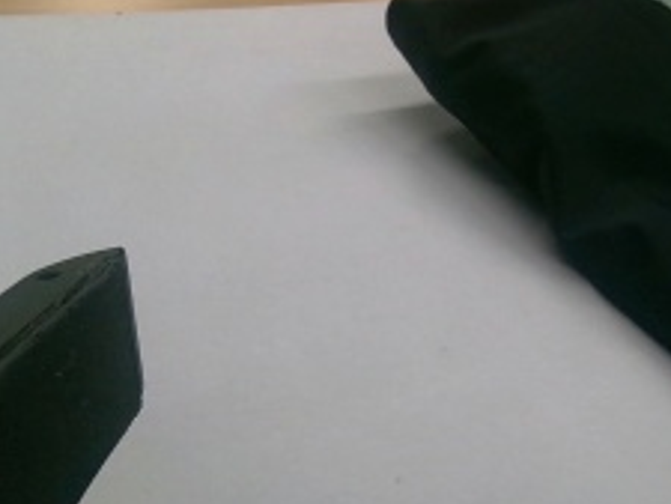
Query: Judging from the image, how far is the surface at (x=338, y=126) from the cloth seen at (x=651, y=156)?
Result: About 0.146 m.
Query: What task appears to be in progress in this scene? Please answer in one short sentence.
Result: The gripper may be about to handle the dark fabric item, although the exact task is unclear.
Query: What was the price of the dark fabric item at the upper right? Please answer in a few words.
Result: The photo cannot show that.
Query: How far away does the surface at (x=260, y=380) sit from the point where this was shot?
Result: Looks like 0.192 m.
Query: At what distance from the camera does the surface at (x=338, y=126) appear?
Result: I'd estimate 0.322 m.
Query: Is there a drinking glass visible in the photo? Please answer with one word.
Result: No
